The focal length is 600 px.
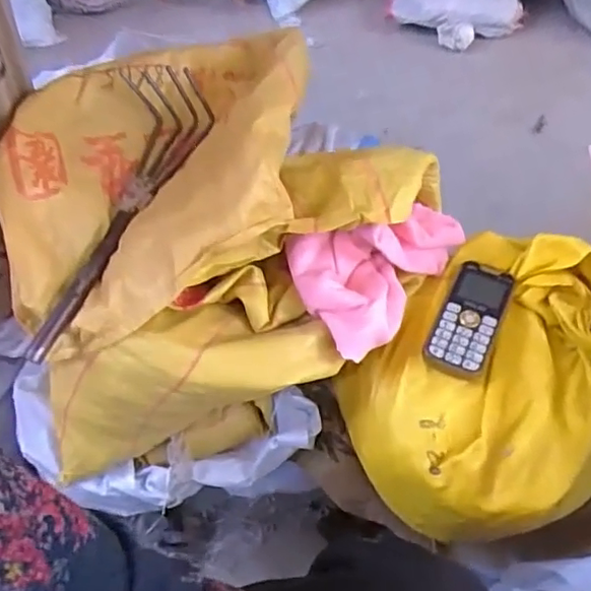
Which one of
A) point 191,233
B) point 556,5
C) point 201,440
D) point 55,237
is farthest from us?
point 556,5

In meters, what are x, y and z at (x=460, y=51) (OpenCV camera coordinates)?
(0.476, -0.704, 1.746)

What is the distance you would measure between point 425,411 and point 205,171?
298mm

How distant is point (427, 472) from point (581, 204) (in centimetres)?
124.5

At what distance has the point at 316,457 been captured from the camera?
656 mm

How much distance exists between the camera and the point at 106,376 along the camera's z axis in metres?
0.552

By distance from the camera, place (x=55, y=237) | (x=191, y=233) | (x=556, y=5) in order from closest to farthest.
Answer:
(x=191, y=233)
(x=55, y=237)
(x=556, y=5)

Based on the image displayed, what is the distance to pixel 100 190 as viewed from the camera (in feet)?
1.928

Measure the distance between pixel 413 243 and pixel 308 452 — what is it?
0.250m

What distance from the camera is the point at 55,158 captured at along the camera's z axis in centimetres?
58.1

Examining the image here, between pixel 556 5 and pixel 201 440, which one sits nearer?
pixel 201 440

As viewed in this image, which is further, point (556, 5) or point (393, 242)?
point (556, 5)

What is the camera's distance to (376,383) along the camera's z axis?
1.901ft

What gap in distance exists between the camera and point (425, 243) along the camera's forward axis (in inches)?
23.94

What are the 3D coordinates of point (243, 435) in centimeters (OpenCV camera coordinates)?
(-5.9, 15.7, 68.0)

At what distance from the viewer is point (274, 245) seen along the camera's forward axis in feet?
1.922

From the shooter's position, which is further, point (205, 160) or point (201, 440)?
point (201, 440)

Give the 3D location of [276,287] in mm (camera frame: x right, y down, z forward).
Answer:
(-19, -8, 601)

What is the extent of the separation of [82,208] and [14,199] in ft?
0.198

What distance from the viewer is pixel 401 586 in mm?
414

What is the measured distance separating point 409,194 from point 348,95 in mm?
1225

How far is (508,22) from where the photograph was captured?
70.23 inches

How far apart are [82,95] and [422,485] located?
1.688ft
